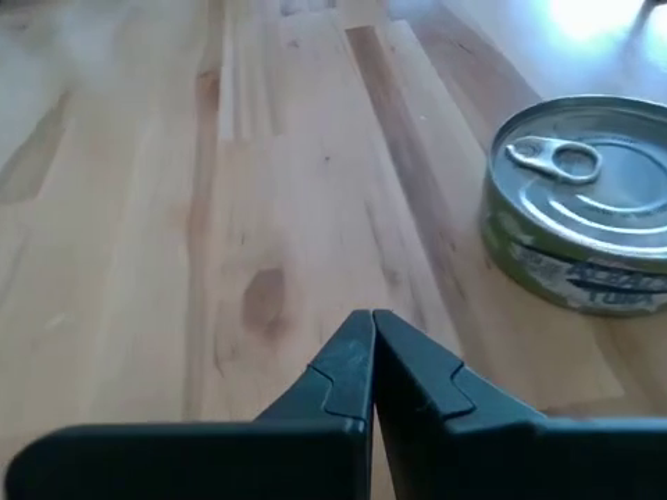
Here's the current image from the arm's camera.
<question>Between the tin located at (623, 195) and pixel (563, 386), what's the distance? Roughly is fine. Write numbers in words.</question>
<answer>seven centimetres</answer>
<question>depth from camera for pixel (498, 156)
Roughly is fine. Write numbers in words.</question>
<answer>seventeen centimetres</answer>
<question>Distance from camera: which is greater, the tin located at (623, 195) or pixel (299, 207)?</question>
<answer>pixel (299, 207)</answer>
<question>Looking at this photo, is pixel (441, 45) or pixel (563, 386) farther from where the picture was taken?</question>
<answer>pixel (441, 45)</answer>
